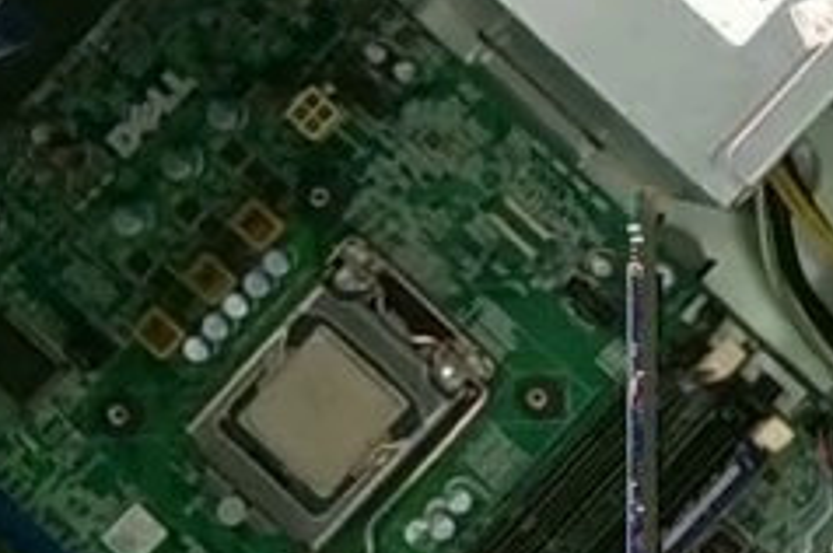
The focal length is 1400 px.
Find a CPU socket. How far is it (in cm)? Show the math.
Pixel: (351, 393)
Endpoints: (250, 503), (432, 305)
Size in pixels = sqrt((432 - 250)^2 + (503 - 305)^2) = 269 px
True size ≈ 6.6 cm
Distance from the camera = focal length * true size / size in pixels = 1400 * 6.6 / 269 = 34.3 cm
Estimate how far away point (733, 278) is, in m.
0.360
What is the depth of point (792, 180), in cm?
33.4
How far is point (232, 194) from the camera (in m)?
0.351
